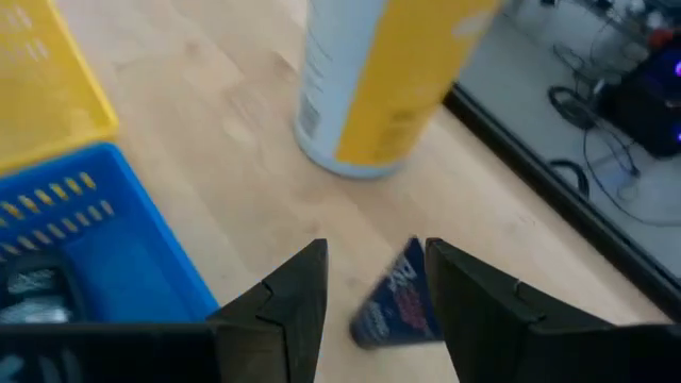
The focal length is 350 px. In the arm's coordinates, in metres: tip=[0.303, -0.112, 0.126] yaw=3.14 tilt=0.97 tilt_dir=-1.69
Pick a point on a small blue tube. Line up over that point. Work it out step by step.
Small blue tube: pixel (392, 309)
Going straight down, the gripper lands at: (322, 336)
Gap right in the image ~ 0.026 m
Gap up in the image ~ 0.002 m
Image right, in the arm's axes = (cos(yaw), sin(yaw)) = (cos(3.14), sin(3.14)) = (-1.000, 0.002)
Image up, in the arm's axes = (-sin(yaw), cos(yaw)) = (-0.002, -1.000)
Move = gap right * image right + gap up * image up = 0.026 * (-1.000, 0.002) + 0.002 * (-0.002, -1.000) = (-0.026, -0.002) m
Target = tip + move = (0.303, -0.112) + (-0.026, -0.002) = (0.277, -0.114) m
Length of the move = sqrt((-0.026)**2 + (-0.002)**2) = 0.026 m
Lined up already (within 0.02 m)? 0.026 >= 0.02, so no
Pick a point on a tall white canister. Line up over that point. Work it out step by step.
Tall white canister: pixel (383, 80)
Going straight down, the gripper lands at: (322, 336)
Gap right in the image ~ 0.017 m
Gap up in the image ~ 0.119 m
Image right, in the arm's axes = (cos(yaw), sin(yaw)) = (cos(3.14), sin(3.14)) = (-1.000, 0.002)
Image up, in the arm's axes = (-sin(yaw), cos(yaw)) = (-0.002, -1.000)
Move = gap right * image right + gap up * image up = 0.017 * (-1.000, 0.002) + 0.119 * (-0.002, -1.000) = (-0.017, -0.119) m
Target = tip + move = (0.303, -0.112) + (-0.017, -0.119) = (0.286, -0.231) m
Length of the move = sqrt((-0.017)**2 + (-0.119)**2) = 0.120 m
Lined up already (within 0.02 m)? 0.120 >= 0.02, so no
